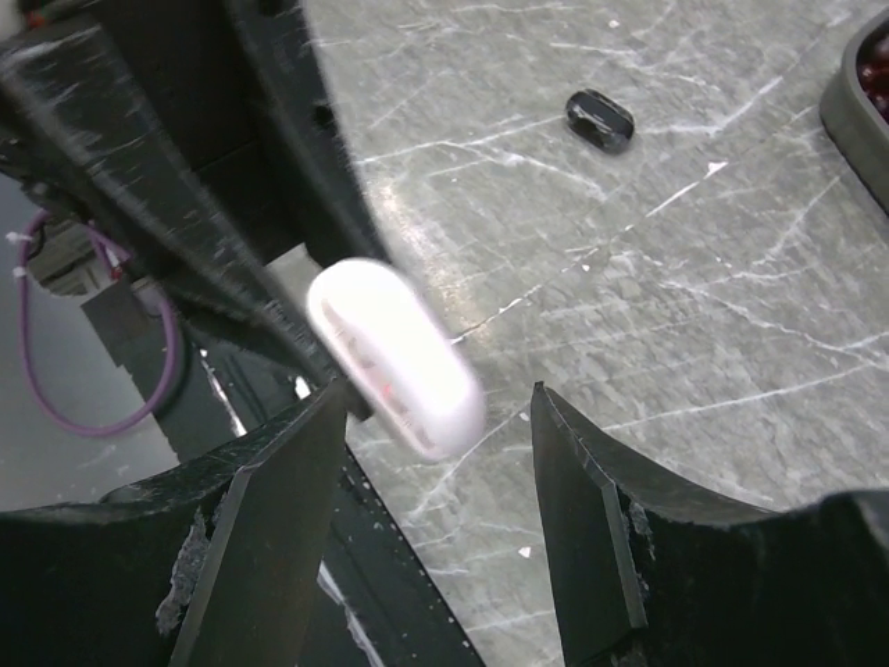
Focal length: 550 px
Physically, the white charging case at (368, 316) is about 6.8 cm in length.
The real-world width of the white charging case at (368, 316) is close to 3.0 cm.
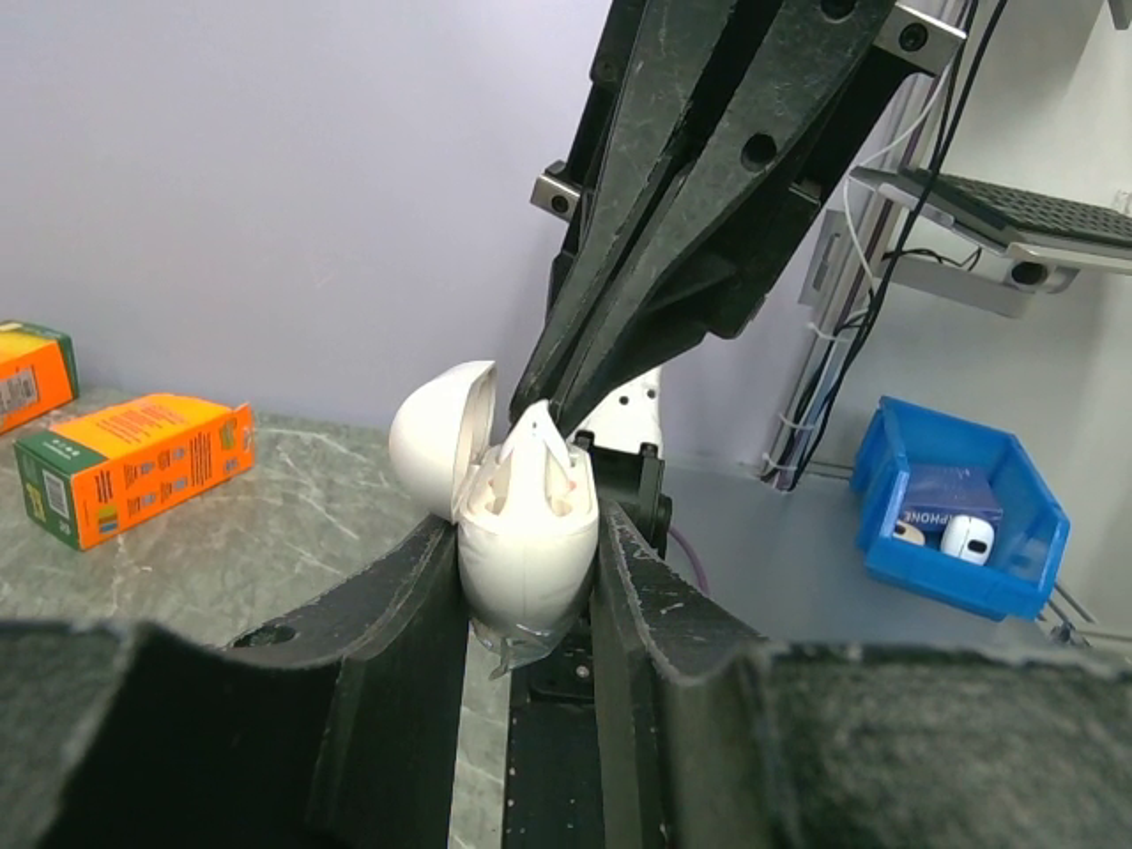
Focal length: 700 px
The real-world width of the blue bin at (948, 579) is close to 22.7 cm.
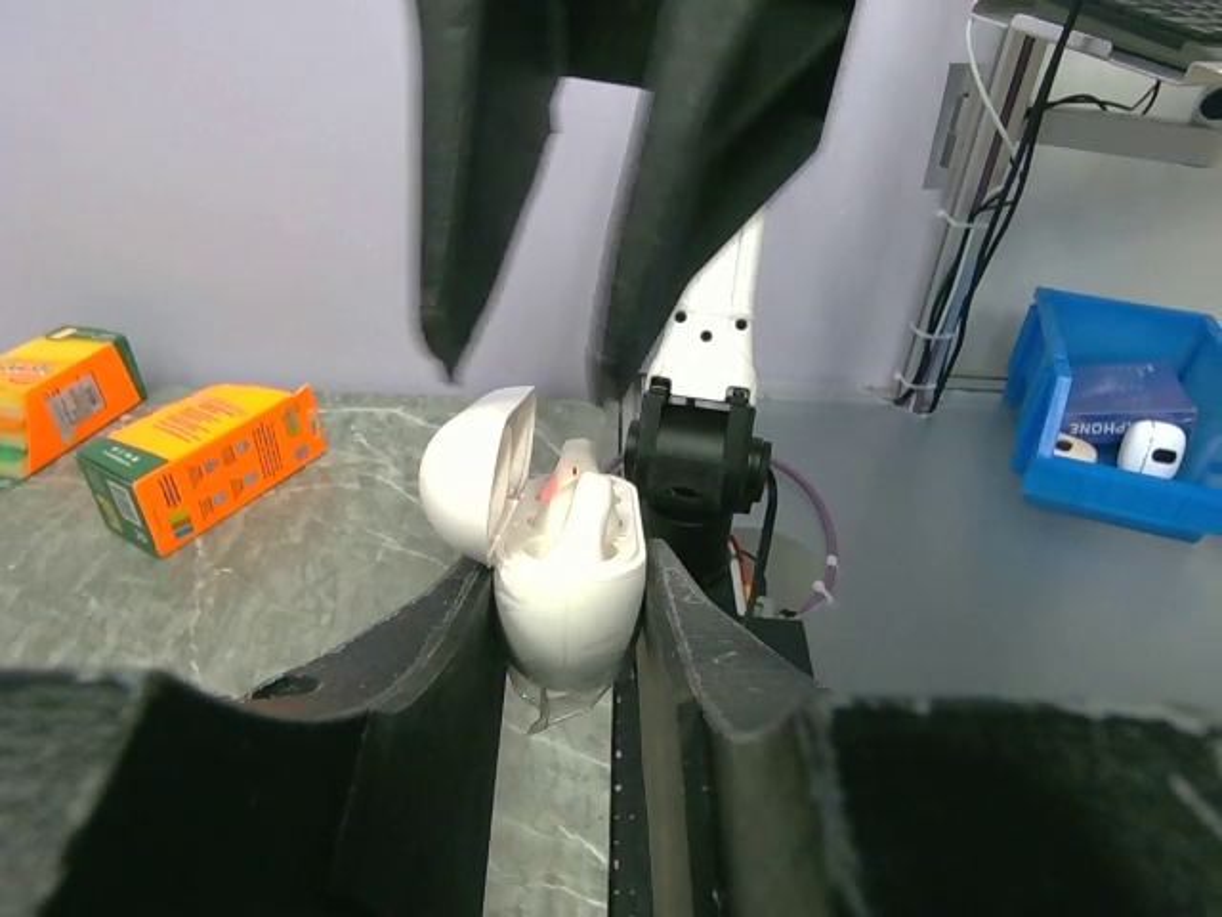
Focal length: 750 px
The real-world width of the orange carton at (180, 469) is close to 9.3 cm.
